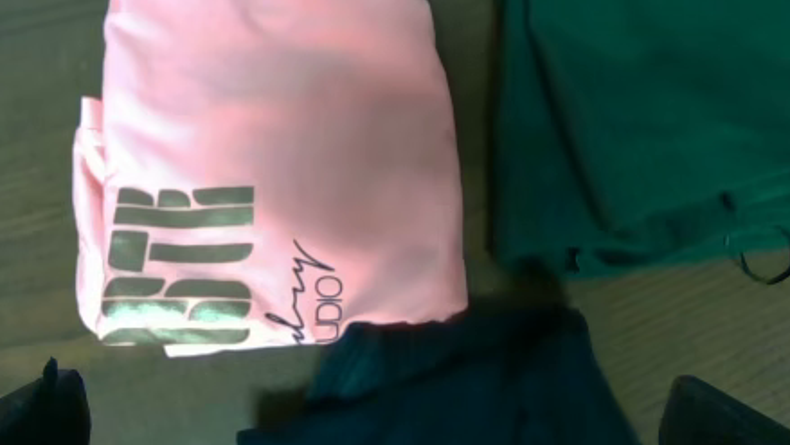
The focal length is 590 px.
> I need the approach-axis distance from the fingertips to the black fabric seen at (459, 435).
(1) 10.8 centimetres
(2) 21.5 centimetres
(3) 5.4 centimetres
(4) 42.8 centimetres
(1) 10.8 centimetres
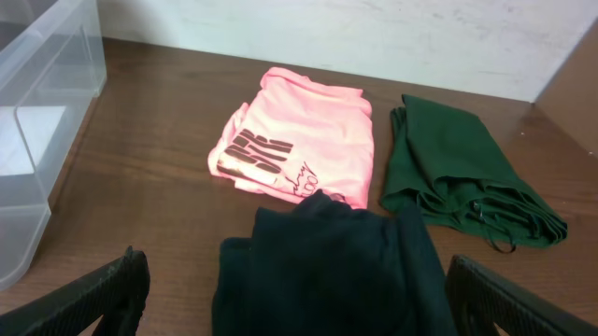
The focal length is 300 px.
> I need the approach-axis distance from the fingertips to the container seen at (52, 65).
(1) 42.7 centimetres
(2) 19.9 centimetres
(2) 19.9 centimetres
